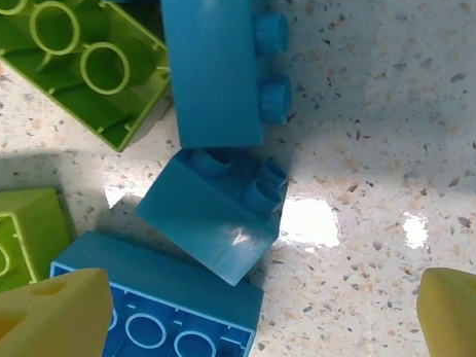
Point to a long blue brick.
column 205, row 22
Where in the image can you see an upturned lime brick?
column 50, row 22
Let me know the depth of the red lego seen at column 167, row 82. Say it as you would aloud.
Not in the image
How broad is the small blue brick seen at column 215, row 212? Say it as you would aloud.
Three centimetres
